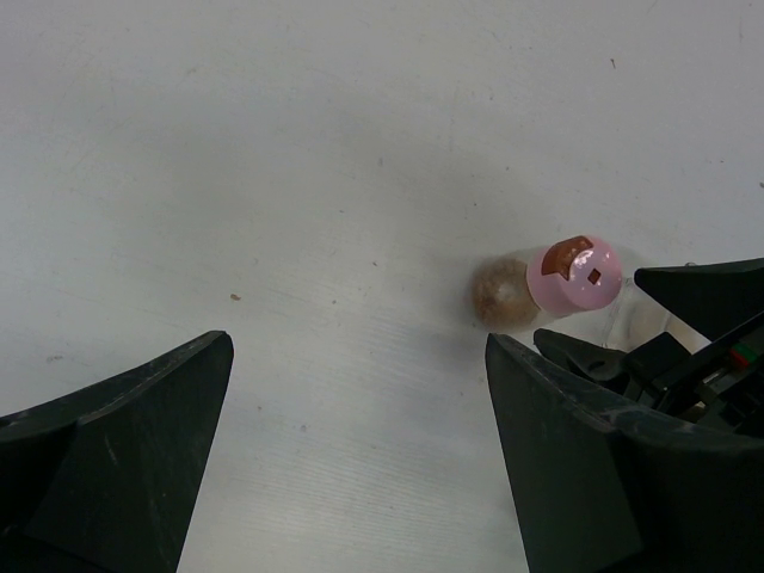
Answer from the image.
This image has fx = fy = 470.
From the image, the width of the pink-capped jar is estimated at 1.9 inches.
